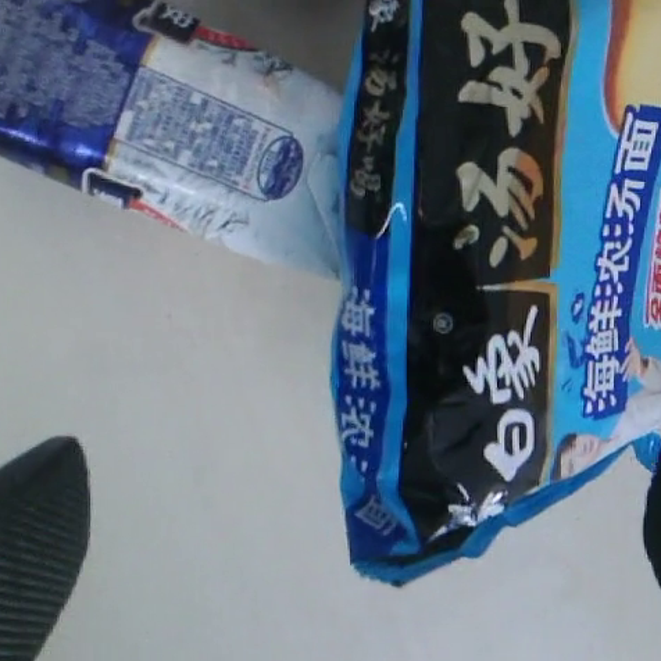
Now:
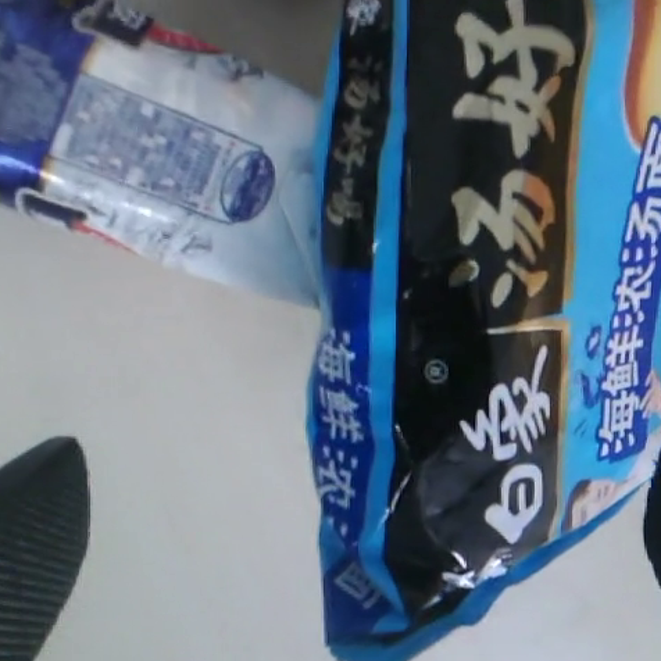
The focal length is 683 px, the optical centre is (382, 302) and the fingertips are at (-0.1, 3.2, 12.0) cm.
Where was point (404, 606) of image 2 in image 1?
[417, 531]
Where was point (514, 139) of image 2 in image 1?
[509, 121]
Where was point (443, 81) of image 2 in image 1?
[450, 69]
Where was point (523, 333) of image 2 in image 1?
[516, 292]
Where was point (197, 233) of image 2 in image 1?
[237, 210]
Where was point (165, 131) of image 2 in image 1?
[211, 117]
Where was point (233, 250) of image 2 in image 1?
[267, 225]
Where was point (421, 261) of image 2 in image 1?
[431, 225]
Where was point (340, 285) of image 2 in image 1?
[362, 248]
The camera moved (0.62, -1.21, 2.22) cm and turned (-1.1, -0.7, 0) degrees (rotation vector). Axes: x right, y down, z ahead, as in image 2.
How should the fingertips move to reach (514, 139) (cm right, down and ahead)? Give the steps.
Match in image 1: (509, 121)
Lens distortion: small
Without the rotation = (509, 121) rotated by (1.1, 0.7, 0) degrees = (518, 106)
Shift in y = 106 − 139 = -33 px
Pixels from centre = 106 − 302 = -196 px
Depth = (focal length × move down − pixels from centre × move ahead) / shift = (683 × (-1.21) − (-196) × 2.22) / (-33) = (-826.43 − (-435.12)) / (-33) = -391.31 / (-33) = 11.9 cm
Right of the camera = (x − centre x) × depth / focal length = (514 − 382) × 11.9 / 683 = 2.3 cm
Down from the camera = (y − centre y) × depth / focal length = (139 − 302) × 11.9 / 683 = -2.8 cm
Offset = (right, down, depth) − fingertips = (2.3, -2.8, 11.9) − (-0.1, 3.2, 12.0) = (2.4, -6.0, -0.1) cm
Is that point where the fingertips would close? no
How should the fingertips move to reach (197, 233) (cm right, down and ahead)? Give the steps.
Match in image 1: (237, 210)
Lens distortion: small
Without the rotation = (237, 210) rotated by (1.1, 0.7, 0) degrees = (245, 197)
Shift in x = 245 − 197 = 48 px
Pixels from centre = 245 − 382 = -137 px
Depth = (focal length × move right − pixels from centre × move ahead) / shift = (683 × 0.62 − (-137) × 2.22) / 48 = (423.46 − (-304.14)) / 48 = 727.6 / 48 = 15.2 cm
Right of the camera = (x − centre x) × depth / focal length = (197 − 382) × 15.2 / 683 = -4.1 cm
Down from the camera = (y − centre y) × depth / focal length = (233 − 302) × 15.2 / 683 = -1.5 cm
Offset = (right, down, depth) − fingertips = (-4.1, -1.5, 15.2) − (-0.1, 3.2, 12.0) = (-4.0, -4.7, 3.2) cm
Is that point where the fingertips would close? no
